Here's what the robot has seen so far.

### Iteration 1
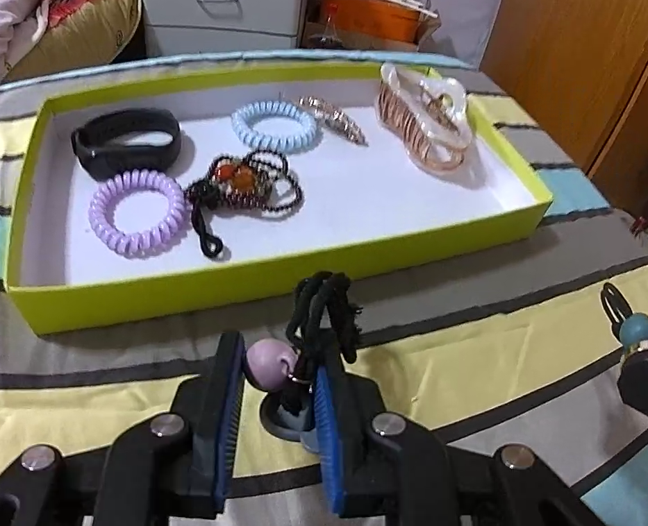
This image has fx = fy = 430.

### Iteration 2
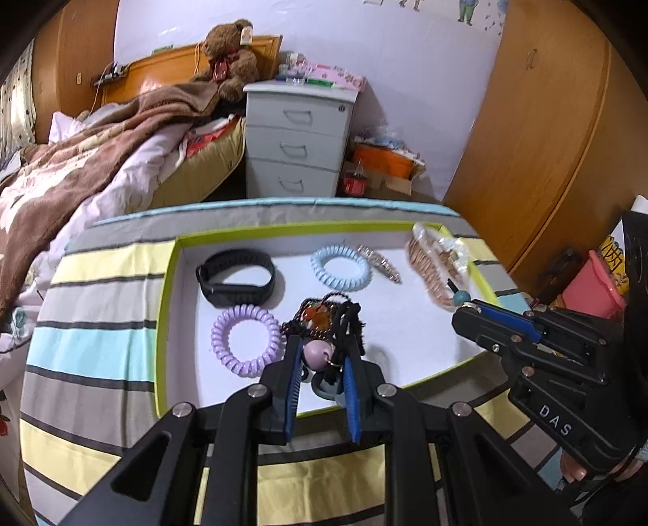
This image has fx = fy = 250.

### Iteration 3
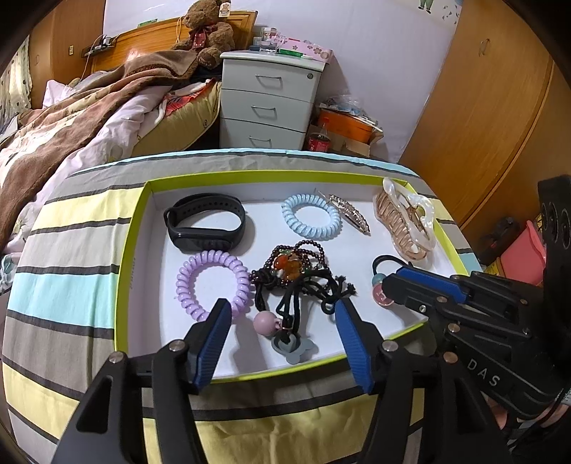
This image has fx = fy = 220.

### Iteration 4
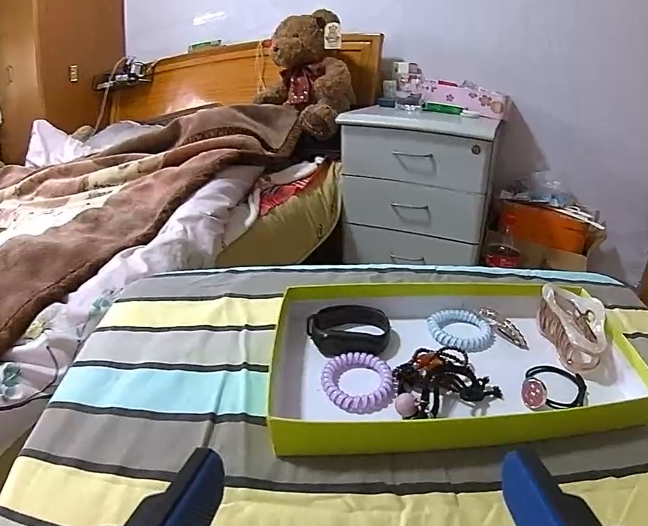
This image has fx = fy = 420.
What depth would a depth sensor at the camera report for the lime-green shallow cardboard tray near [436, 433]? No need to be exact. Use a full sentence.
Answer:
Seen from the camera, the lime-green shallow cardboard tray near [436, 433] lies at a depth of 221 mm.
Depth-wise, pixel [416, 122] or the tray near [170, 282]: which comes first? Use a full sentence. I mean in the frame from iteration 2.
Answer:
Of pixel [416, 122] and the tray near [170, 282], the camera is closer to the tray near [170, 282].
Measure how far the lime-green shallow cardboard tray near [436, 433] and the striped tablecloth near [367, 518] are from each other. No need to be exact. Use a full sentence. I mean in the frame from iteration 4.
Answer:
Between the lime-green shallow cardboard tray near [436, 433] and the striped tablecloth near [367, 518], the distance is 64 mm.
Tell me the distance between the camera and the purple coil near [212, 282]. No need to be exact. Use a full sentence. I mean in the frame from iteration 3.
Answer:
By my estimate, the purple coil near [212, 282] is 147 mm from the camera.
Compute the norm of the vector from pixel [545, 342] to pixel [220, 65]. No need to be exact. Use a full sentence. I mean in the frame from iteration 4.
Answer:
Pixel [545, 342] and pixel [220, 65] are 1729 mm apart.
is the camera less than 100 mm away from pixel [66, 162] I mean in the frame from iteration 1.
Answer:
No
